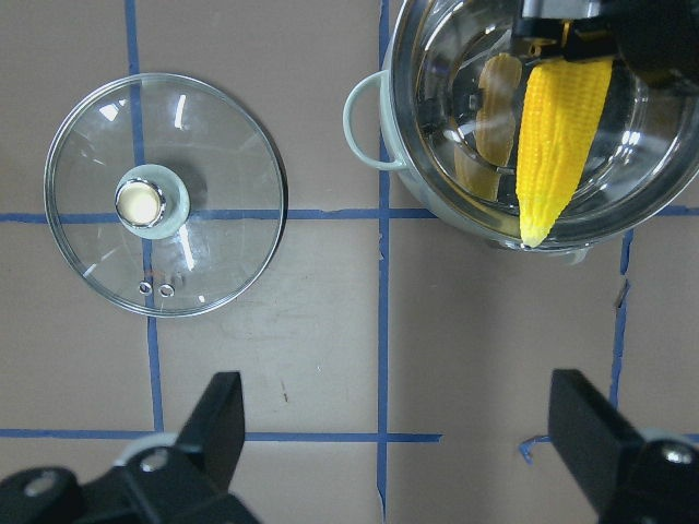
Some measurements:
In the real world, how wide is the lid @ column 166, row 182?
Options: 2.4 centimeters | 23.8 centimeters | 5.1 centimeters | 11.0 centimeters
23.8 centimeters

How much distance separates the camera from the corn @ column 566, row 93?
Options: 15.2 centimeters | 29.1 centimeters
29.1 centimeters

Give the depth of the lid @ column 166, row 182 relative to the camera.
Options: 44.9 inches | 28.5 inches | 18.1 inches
18.1 inches

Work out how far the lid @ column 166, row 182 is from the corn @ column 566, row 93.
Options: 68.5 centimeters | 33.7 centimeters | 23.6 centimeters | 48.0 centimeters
33.7 centimeters

